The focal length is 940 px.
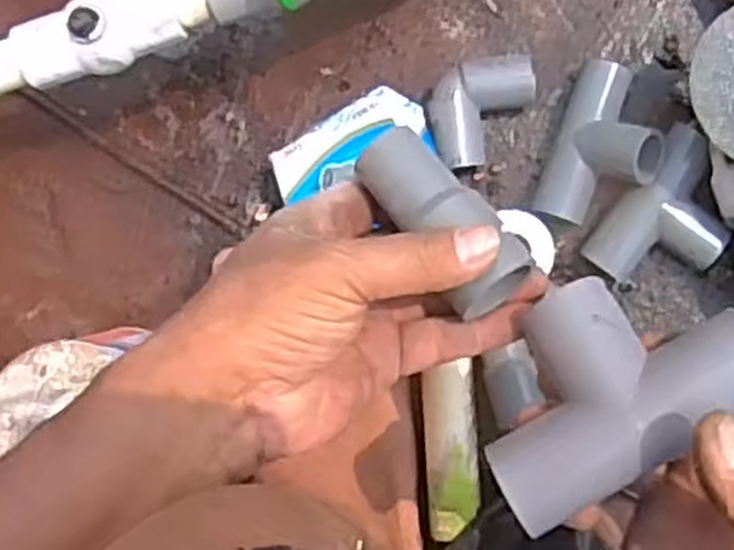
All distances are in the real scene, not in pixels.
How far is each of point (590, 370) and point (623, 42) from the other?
0.298 meters

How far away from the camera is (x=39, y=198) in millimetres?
640

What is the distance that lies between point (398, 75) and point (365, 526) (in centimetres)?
28.2

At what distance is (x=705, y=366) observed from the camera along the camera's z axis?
357 mm

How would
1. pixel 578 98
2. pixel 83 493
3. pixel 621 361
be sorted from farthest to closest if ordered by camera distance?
pixel 578 98
pixel 621 361
pixel 83 493

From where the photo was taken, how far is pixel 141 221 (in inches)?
24.67

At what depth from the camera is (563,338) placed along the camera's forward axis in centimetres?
37.7

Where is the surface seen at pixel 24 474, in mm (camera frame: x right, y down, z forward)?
(-109, 64, 317)

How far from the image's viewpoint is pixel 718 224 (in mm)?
553

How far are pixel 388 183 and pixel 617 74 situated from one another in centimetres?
23.3

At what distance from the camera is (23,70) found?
1.710ft

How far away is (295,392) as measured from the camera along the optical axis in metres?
0.358

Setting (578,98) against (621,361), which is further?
(578,98)

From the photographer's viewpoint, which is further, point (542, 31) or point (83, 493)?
point (542, 31)

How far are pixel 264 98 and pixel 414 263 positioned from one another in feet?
0.971

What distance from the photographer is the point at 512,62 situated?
0.565 meters

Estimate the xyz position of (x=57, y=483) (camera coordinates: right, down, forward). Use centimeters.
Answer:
(-9.9, 6.7, 31.8)

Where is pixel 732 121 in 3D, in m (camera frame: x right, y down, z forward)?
(0.198, -0.083, 0.490)

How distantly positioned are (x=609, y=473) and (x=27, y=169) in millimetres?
448

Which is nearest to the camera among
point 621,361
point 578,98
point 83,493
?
point 83,493

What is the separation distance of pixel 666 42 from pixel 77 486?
0.448 metres

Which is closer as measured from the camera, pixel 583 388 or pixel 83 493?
pixel 83 493

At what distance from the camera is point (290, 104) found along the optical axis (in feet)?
2.025
